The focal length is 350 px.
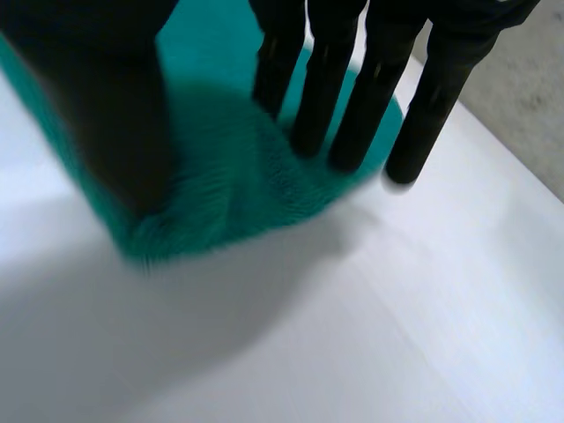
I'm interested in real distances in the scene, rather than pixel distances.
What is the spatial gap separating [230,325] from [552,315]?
0.884ft

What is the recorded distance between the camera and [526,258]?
314 mm

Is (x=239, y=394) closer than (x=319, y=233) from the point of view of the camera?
Yes

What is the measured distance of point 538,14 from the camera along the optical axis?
1.705 ft

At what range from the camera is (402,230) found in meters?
0.232

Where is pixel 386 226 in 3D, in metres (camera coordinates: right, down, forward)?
(0.070, 0.011, 0.225)

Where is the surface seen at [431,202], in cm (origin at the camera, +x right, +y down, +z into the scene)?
(12.5, -0.5, 28.3)

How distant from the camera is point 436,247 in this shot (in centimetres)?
24.2

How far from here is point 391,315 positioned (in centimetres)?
17.5

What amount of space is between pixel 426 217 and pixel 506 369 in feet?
0.360

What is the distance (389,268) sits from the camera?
0.652 ft

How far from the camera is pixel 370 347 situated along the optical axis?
155 mm

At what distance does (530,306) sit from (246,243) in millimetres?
234

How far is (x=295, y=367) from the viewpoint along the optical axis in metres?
0.131

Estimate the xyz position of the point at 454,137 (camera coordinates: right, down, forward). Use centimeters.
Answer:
(23.0, -9.4, 45.3)

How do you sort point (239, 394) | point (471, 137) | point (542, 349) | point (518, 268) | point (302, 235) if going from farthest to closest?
point (471, 137), point (518, 268), point (542, 349), point (302, 235), point (239, 394)

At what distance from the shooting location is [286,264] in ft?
0.526

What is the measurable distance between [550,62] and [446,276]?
1.650 ft

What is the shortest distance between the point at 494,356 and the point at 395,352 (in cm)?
8.1

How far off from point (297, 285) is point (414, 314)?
74mm

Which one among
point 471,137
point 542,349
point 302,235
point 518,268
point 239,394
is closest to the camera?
point 239,394

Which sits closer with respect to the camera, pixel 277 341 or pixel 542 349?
pixel 277 341

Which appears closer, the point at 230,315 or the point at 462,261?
the point at 230,315
